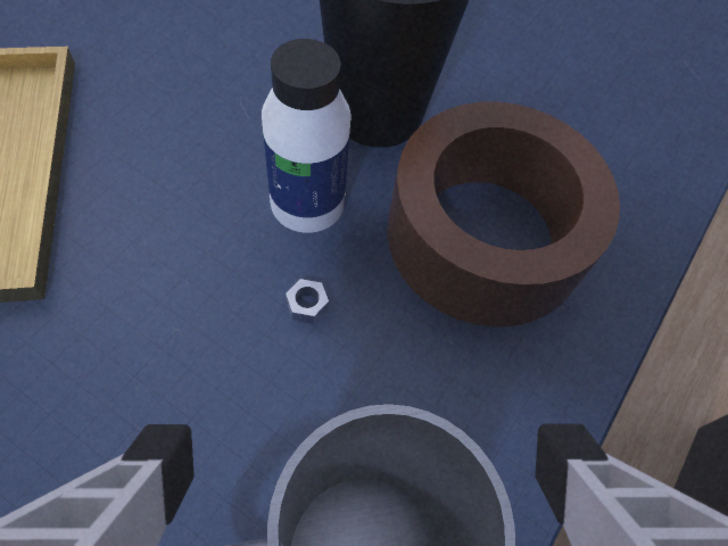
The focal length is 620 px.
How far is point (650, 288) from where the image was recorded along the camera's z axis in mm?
345

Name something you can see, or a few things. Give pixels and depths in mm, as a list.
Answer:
- bottle (306,135): 280 mm
- nut (307,290): 323 mm
- cup (389,60): 310 mm

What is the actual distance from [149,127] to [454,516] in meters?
0.280

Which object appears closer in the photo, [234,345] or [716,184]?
[234,345]

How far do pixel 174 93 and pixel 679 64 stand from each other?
0.344m

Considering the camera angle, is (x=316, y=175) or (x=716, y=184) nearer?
(x=316, y=175)

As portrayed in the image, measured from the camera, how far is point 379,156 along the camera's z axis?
1.235 ft

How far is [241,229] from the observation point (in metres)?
0.345

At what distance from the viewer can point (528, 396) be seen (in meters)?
0.310

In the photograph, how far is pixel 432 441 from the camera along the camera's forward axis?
0.205m

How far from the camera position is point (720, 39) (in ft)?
1.481

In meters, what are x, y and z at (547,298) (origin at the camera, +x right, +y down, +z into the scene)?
(0.090, 0.013, 0.305)

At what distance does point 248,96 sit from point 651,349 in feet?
3.752

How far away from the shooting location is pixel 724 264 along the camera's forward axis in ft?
4.588

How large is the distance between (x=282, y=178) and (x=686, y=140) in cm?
26.7

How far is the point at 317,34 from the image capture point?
1.390 ft

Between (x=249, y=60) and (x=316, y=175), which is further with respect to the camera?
(x=249, y=60)

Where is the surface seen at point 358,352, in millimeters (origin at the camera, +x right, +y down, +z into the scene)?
(-3, 40, 315)
